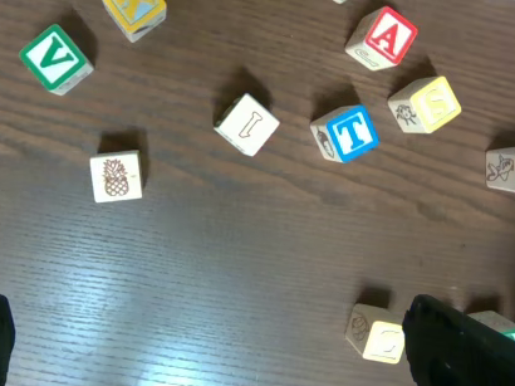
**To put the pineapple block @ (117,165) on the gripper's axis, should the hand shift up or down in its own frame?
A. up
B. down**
B

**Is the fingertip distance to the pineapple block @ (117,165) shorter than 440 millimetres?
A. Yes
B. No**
A

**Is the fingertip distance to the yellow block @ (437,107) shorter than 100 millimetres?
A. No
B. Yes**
A

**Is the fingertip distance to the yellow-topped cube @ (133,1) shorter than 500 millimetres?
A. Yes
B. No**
A

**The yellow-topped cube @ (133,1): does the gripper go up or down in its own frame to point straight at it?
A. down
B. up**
B

